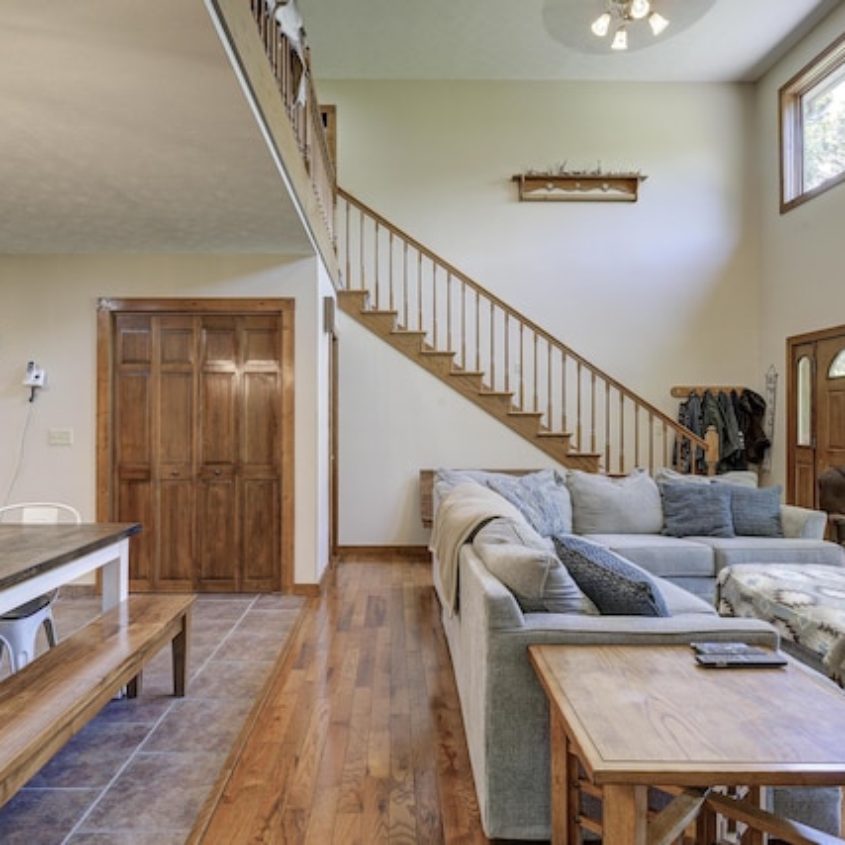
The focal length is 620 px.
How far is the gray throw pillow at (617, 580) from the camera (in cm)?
203.7
